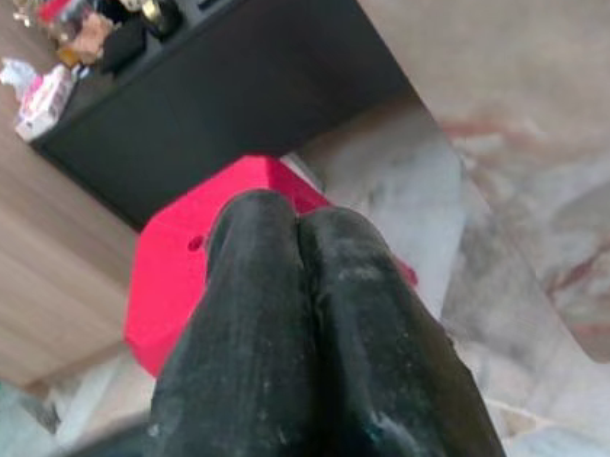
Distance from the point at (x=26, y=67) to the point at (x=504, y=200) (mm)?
Approximately 1075mm.
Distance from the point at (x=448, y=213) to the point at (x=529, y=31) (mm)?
Approximately 802mm.
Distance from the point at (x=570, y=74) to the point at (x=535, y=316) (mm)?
Approximately 613mm.
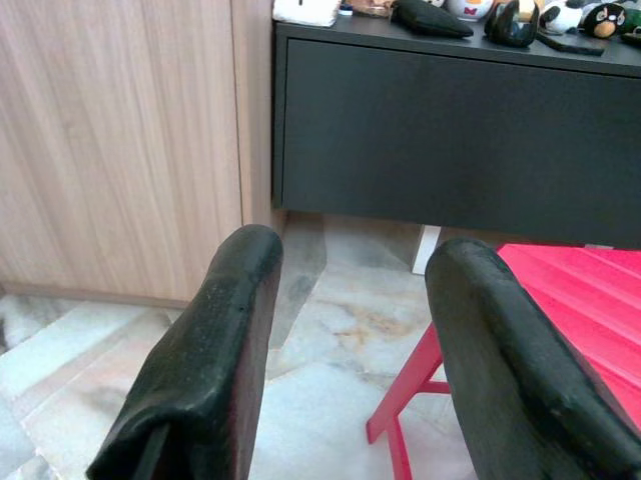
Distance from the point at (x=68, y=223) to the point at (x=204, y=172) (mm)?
Approximately 272mm.
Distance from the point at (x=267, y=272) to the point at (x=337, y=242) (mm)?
Approximately 1001mm.
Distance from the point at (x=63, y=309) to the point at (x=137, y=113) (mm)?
Approximately 509mm.
